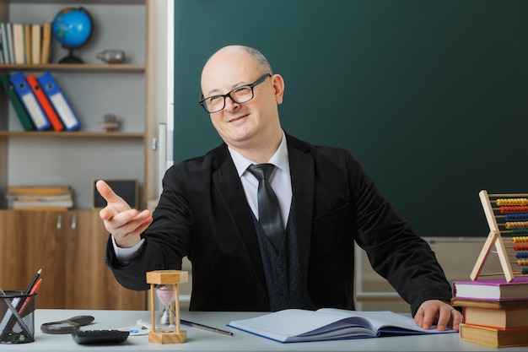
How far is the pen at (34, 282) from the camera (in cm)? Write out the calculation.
Edge pixels: (41, 269), (27, 294)
Actual span across the view ≈ 6.2 cm
Span in pixels = √((41 − 27)² + (294 − 269)²) = 29 px
Focal length ≈ 690 px
Depth = focal length × actual span / span in pixels = 690 × 6.2 / 29 = 147.5 cm
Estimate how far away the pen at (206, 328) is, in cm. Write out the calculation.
Edge pixels: (180, 321), (233, 334)
Actual span across the view ≈ 11.7 cm
Span in pixels = √((233 − 180)² + (334 − 321)²) = 55 px
Depth = focal length × actual span / span in pixels = 690 × 11.7 / 55 = 146.8 cm
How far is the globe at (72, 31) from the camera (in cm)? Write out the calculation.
Edge pixels: (72, 7), (72, 63)
Actual span across the view ≈ 34.7 cm
Span in pixels = 63 − 7 = 56 px
Depth = focal length × actual span / span in pixels = 690 × 34.7 / 56 = 427.6 cm
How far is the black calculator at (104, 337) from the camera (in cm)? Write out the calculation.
Edge pixels: (72, 337), (128, 336)
Actual span across the view ≈ 10.8 cm
Span in pixels = √((128 − 72)² + (337 − 336)²) = 56 px
Depth = focal length × actual span / span in pixels = 690 × 10.8 / 56 = 133.1 cm
